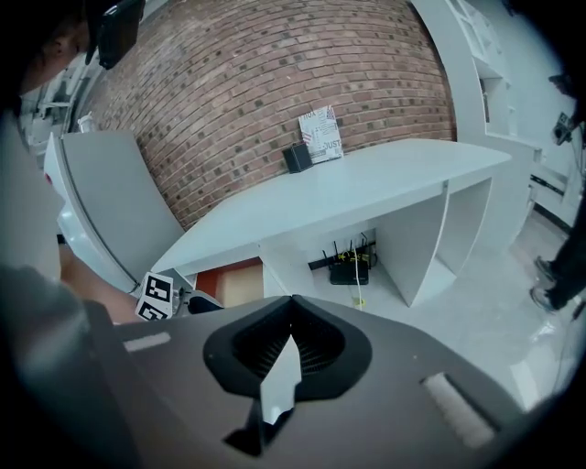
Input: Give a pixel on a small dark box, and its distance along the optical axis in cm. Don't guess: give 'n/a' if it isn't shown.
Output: (296, 157), 56 centimetres
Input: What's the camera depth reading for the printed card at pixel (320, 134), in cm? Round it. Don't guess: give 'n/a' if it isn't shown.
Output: 57 centimetres
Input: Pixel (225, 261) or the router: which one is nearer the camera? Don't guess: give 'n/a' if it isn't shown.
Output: Pixel (225, 261)
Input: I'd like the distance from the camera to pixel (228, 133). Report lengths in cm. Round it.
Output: 63 centimetres
